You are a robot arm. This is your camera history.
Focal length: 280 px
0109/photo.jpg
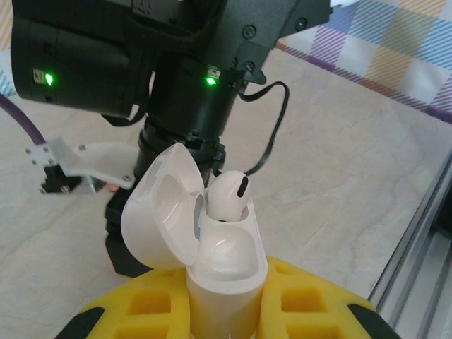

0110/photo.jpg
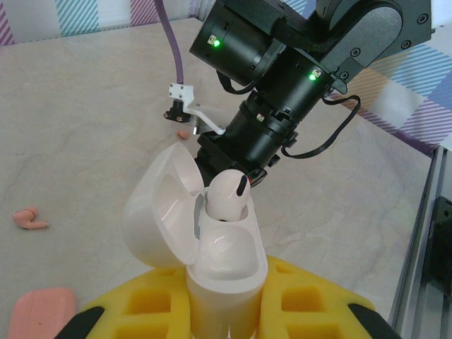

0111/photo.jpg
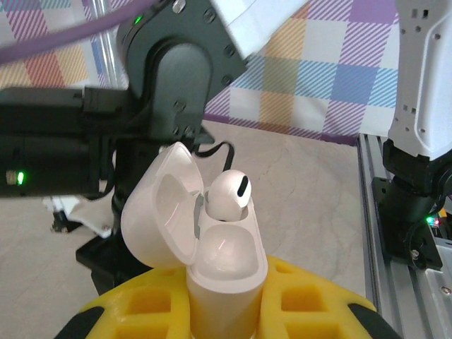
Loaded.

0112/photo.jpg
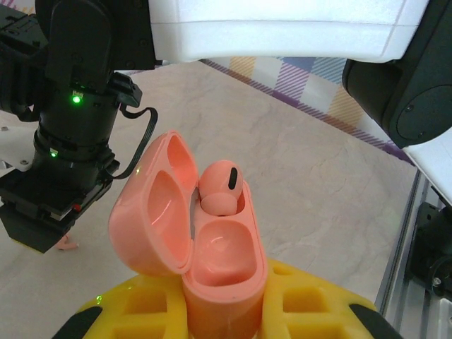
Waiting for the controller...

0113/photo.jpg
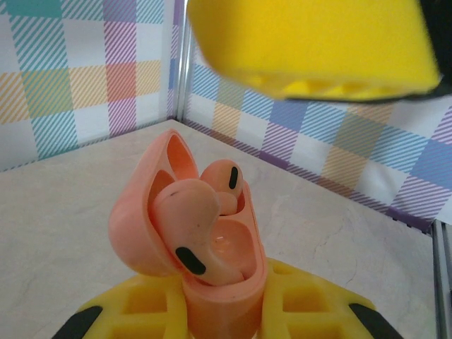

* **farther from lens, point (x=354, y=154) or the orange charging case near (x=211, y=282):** Point (x=354, y=154).
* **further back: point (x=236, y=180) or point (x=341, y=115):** Point (x=341, y=115).
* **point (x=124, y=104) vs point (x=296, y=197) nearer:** Point (x=296, y=197).
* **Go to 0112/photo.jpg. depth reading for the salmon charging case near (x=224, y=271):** 6.8 cm.
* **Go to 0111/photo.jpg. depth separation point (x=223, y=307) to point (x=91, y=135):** 10.6 cm.
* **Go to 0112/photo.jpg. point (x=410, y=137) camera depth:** 22.8 cm.
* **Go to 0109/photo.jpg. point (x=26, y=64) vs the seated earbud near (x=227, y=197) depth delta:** 3.9 cm.
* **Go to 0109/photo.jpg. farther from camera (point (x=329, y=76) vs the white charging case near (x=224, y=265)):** Point (x=329, y=76).
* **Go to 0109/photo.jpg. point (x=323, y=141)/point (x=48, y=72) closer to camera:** Point (x=48, y=72).
